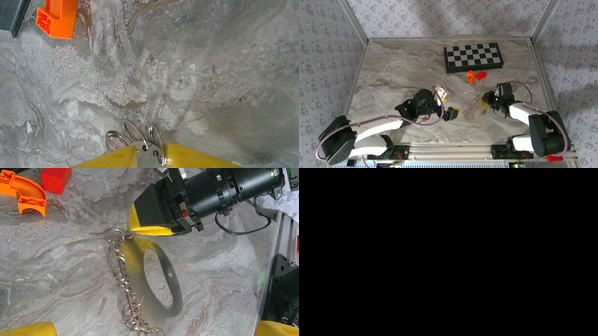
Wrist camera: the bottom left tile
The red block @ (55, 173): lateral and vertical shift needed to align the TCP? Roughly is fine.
Left 150mm / up 59mm.

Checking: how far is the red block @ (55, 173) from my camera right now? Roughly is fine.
299mm.

